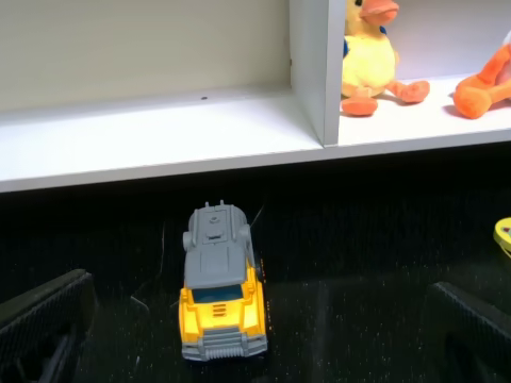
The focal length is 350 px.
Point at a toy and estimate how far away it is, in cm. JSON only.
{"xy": [221, 314], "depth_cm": 21.4}
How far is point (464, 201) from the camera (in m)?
0.363
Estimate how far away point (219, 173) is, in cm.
45.2
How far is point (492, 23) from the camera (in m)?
0.397
